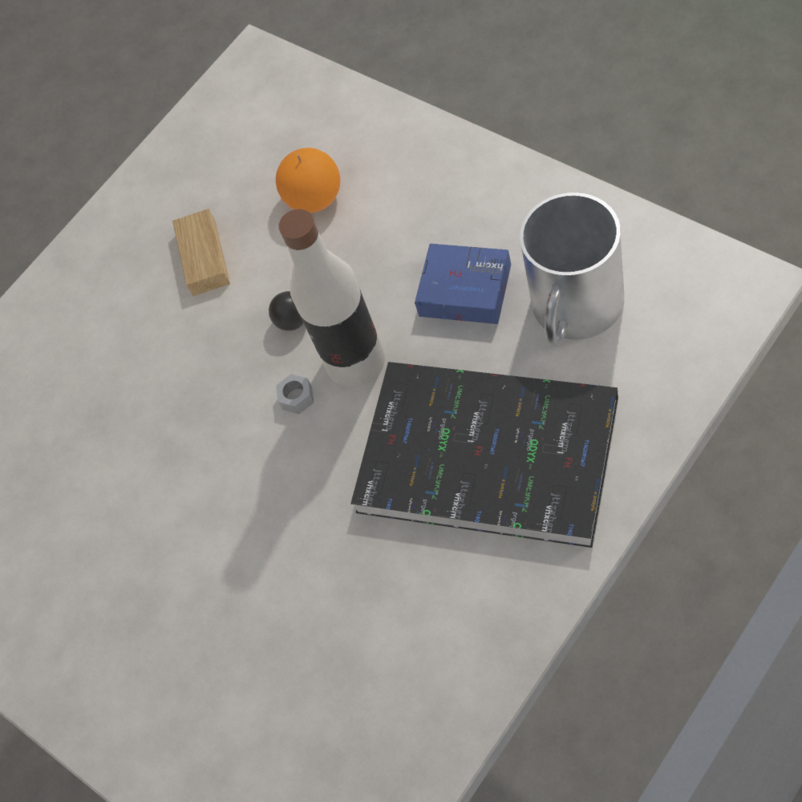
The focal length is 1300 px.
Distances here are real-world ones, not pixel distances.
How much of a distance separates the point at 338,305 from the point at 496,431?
187mm

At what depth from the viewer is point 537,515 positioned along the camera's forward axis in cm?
114.5

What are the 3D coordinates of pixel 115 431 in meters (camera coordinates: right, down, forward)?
(-0.286, 0.030, 1.296)

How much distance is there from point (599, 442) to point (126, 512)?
456mm

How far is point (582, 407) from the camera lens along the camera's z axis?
3.895 feet

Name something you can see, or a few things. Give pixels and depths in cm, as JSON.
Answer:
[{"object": "box", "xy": [463, 283], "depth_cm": 126.9}, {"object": "nut", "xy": [291, 386], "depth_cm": 127.2}]

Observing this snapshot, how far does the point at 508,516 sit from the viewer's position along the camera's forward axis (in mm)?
1150

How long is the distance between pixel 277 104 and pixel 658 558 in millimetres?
959

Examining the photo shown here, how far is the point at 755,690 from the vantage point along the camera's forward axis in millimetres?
649

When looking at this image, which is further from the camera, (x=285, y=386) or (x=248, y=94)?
(x=248, y=94)

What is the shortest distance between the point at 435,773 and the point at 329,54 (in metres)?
1.868

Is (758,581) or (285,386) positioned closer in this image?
(285,386)

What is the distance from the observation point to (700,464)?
2.067 m

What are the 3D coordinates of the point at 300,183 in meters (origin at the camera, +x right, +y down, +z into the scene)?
(-0.103, -0.223, 1.329)

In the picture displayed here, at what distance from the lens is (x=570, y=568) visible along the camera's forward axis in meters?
1.140

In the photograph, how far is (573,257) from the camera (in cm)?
127.7

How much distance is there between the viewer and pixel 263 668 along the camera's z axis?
114.9 centimetres

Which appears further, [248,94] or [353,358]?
[248,94]
